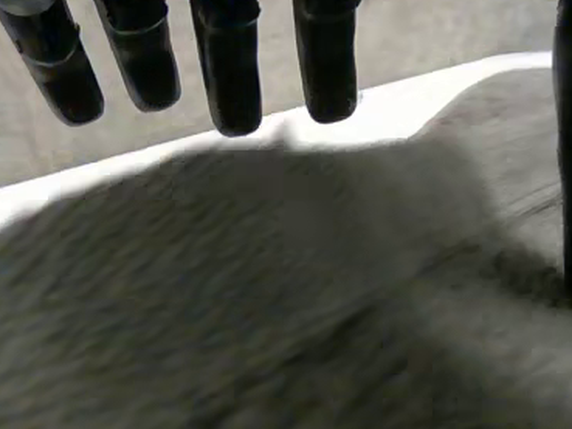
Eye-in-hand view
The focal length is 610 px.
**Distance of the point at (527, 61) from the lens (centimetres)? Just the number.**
82.7

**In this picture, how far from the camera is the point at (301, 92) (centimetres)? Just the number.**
74.3

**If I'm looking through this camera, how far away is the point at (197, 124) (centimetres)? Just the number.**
68.6

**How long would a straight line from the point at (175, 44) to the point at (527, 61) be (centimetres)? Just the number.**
47.4

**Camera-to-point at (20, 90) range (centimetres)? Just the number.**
59.3

